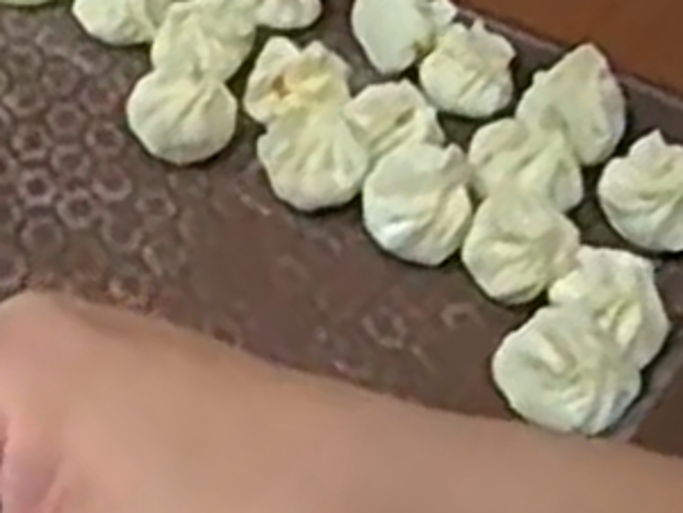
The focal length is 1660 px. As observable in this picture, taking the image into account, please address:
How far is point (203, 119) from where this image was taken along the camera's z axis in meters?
0.466

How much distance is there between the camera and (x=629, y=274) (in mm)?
432

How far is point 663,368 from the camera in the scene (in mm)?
436

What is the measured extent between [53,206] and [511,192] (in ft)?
0.415

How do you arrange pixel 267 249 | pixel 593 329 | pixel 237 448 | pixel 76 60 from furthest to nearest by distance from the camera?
pixel 76 60 → pixel 267 249 → pixel 593 329 → pixel 237 448

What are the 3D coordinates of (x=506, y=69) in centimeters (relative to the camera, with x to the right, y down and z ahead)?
(5.1, -5.8, 52.0)

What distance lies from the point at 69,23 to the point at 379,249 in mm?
137

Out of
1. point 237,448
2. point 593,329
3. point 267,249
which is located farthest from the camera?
point 267,249

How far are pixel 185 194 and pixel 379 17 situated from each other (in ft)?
0.308

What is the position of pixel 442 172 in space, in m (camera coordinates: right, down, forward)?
(0.027, -0.023, 0.451)

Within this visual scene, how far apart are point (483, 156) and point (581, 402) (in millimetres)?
90

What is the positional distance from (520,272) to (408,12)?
11.0 cm

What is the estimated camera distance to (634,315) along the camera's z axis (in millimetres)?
430

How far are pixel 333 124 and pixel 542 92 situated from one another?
0.069 m

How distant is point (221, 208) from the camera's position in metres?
0.470

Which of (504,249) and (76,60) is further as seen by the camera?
(76,60)

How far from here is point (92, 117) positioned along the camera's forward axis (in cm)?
49.1

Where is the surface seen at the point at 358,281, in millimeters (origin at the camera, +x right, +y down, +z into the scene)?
(5, 7, 454)

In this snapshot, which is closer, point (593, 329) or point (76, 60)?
point (593, 329)

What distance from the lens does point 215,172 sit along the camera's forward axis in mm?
478

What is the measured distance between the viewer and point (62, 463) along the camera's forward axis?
9.93 inches

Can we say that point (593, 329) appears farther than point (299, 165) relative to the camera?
No

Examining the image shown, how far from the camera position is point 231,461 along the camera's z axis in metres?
0.250
